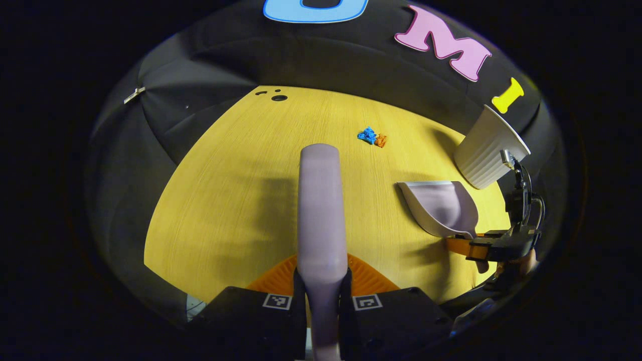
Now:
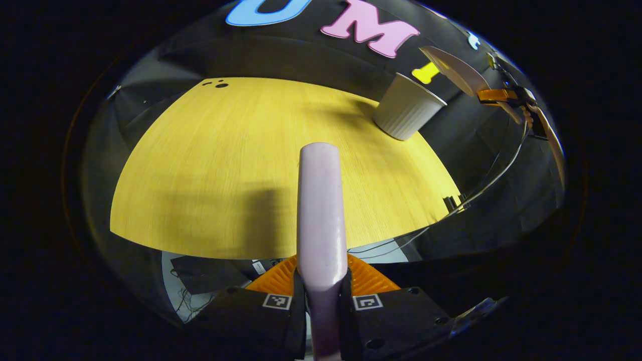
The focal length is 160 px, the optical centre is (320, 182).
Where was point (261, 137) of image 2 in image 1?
hidden
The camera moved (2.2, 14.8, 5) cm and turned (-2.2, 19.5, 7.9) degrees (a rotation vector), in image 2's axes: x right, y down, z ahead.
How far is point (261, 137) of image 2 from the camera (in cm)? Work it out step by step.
In image 1: hidden, so can't triangulate
Depth ≈ 33.3 cm
